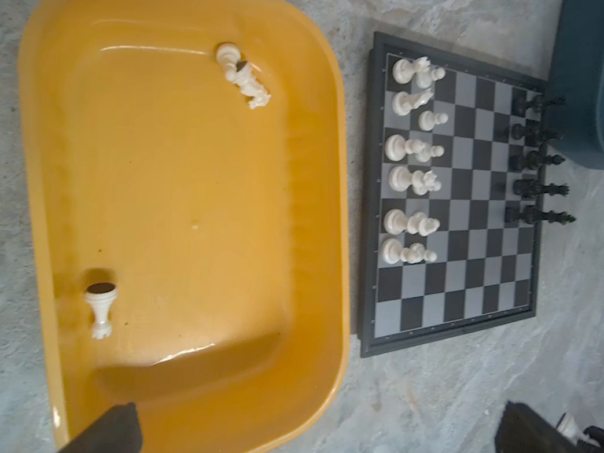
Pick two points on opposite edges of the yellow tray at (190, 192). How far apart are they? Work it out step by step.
True span ≈ 16.2 cm
Opposite edges: (33, 241), (346, 212)
Span in pixels = √((346 - 33)² + (241 - 212)²) = 314 px
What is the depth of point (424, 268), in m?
0.352
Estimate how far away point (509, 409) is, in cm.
9.1
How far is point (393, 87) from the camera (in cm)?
32.1
